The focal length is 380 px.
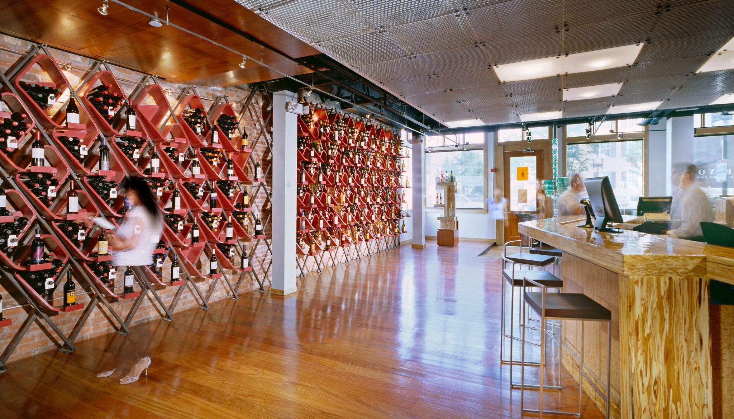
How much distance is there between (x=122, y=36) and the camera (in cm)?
314

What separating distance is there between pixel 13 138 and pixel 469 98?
525 centimetres

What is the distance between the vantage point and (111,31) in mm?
3049

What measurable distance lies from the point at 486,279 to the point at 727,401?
4.28 metres

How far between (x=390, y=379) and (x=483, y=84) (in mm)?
3905

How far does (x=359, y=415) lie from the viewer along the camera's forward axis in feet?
7.69

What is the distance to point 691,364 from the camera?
5.96 feet

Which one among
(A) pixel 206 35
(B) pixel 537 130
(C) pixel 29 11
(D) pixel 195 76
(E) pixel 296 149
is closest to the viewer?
(C) pixel 29 11

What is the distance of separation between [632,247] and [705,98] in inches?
233

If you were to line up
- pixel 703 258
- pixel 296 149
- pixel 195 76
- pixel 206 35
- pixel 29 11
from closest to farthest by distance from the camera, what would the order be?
1. pixel 703 258
2. pixel 29 11
3. pixel 206 35
4. pixel 195 76
5. pixel 296 149

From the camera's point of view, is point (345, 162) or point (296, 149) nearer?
point (296, 149)

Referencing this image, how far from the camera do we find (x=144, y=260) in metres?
3.93

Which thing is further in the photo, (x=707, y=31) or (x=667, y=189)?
(x=667, y=189)

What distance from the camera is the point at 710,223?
2.01 metres

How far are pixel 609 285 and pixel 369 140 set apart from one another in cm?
657

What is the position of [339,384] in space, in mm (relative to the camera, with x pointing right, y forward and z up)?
(-199, 2742, -1251)

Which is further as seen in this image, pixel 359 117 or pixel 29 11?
pixel 359 117

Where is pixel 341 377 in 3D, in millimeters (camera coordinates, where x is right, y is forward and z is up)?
(-191, 2850, -1249)

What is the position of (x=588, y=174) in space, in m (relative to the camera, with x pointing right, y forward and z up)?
(5.50, 9.50, 0.88)

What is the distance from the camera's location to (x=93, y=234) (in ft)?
11.9

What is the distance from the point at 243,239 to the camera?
530 cm

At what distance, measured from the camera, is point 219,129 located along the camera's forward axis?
4.72 meters

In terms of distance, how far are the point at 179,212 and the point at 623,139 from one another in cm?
962
